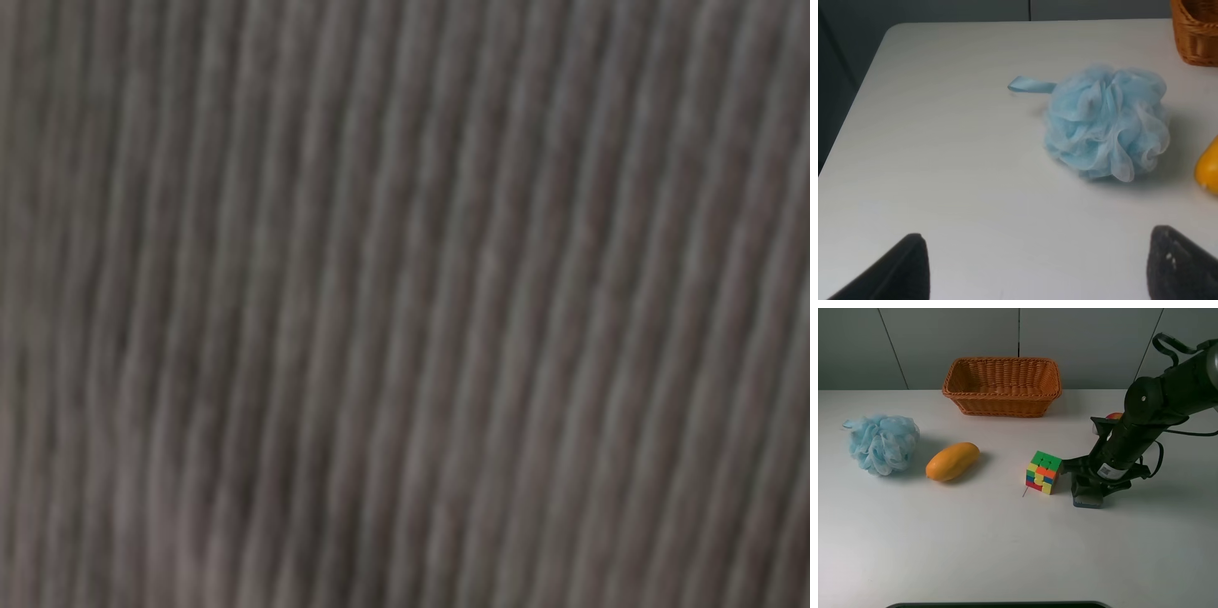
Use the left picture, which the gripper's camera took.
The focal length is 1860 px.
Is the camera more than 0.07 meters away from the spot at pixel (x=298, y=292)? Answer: yes
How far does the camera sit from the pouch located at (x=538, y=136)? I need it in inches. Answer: 4.0
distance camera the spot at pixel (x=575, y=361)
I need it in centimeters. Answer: 10.4
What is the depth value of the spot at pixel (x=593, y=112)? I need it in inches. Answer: 4.0
